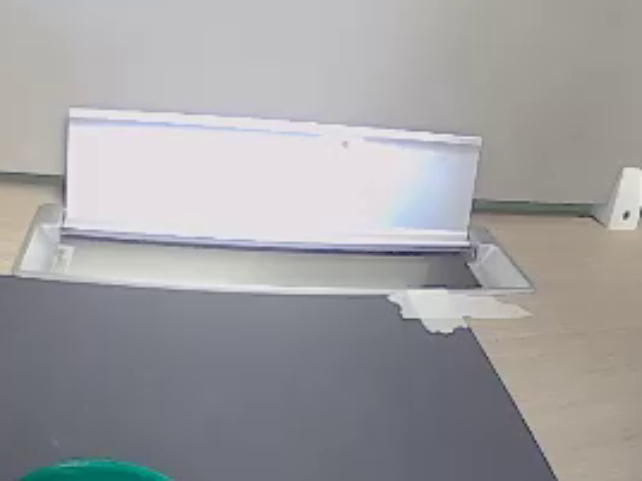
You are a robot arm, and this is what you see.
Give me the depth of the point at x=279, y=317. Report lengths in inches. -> 16 in.
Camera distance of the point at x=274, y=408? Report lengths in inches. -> 13 in.
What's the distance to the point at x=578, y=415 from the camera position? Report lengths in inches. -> 13 in.
